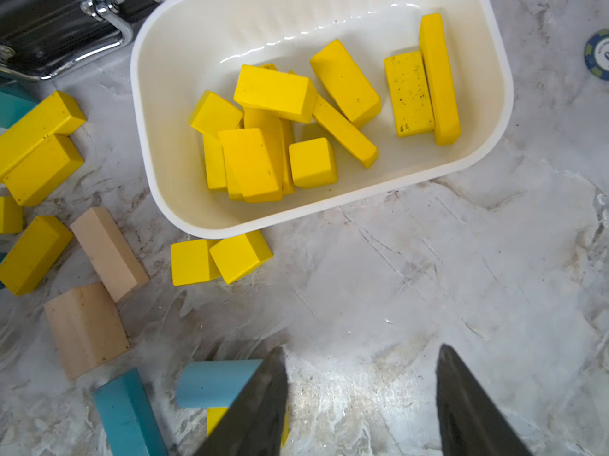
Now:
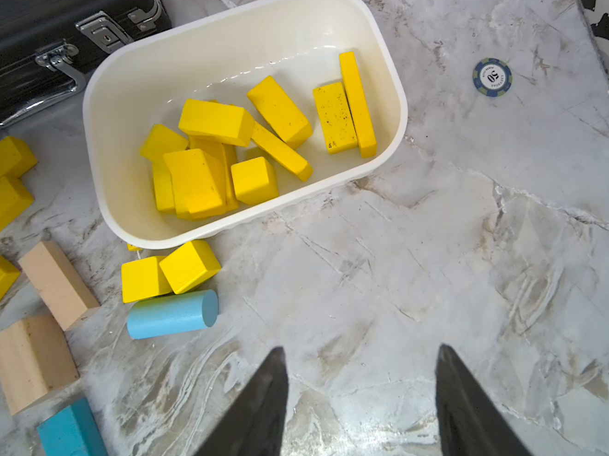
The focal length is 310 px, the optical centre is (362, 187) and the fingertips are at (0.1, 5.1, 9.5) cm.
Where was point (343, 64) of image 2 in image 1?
[425, 28]
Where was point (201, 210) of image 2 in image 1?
[255, 195]
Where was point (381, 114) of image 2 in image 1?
[471, 99]
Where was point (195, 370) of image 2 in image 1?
[243, 356]
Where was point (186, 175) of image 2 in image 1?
[242, 156]
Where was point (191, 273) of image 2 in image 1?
[243, 265]
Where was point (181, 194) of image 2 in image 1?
[235, 176]
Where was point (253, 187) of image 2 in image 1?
[312, 173]
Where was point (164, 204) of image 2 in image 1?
[216, 183]
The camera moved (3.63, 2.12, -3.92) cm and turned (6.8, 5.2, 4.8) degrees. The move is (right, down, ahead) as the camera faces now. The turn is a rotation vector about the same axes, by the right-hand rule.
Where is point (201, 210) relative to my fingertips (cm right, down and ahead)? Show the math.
Match in image 1: (255, 195)
Lens distortion: small
Without the rotation = (255, 195) rotated by (-6.8, -5.2, -4.8) degrees = (224, 244)
Disparity in y = 244 − 210 = 34 px
Pixels from centre = 244 − 187 = 57 px
Depth = (focal length × move down − pixels from centre × move ahead) / disparity = (310 × 2.12 − 57 × (-3.92)) / 34 = (657.2 − (-223.44)) / 34 = 880.64 / 34 = 25.9 cm
Right of the camera = (x − centre x) × depth / focal length = (201 − 362) × 25.9 / 310 = -13.5 cm
Down from the camera = (y − centre y) × depth / focal length = (210 − 187) × 25.9 / 310 = 1.9 cm
Offset = (right, down, depth) − fingertips = (-13.5, 1.9, 25.9) − (0.1, 5.1, 9.5) = (-13.6, -3.2, 16.4) cm
Would closing now pinch that exact spot? no
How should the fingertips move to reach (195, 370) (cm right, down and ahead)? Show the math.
Match in image 1: (243, 356)
Lens distortion: small
Without the rotation = (243, 356) rotated by (-6.8, -5.2, -4.8) degrees = (216, 428)
Disparity in y = 428 − 370 = 58 px
Pixels from centre = 428 − 187 = 241 px
Depth = (focal length × move down − pixels from centre × move ahead) / disparity = (310 × 2.12 − 241 × (-3.92)) / 58 = (657.2 − (-944.72)) / 58 = 1601.92 / 58 = 27.6 cm
Right of the camera ≈ -14.8 cm
Down from the camera ≈ 15.2 cm
Offset = (right, down, depth) − fingertips = (-14.8, 15.2, 27.6) − (0.1, 5.1, 9.5) = (-14.9, 10.1, 18.1) cm
Would closing now pinch that exact spot? no
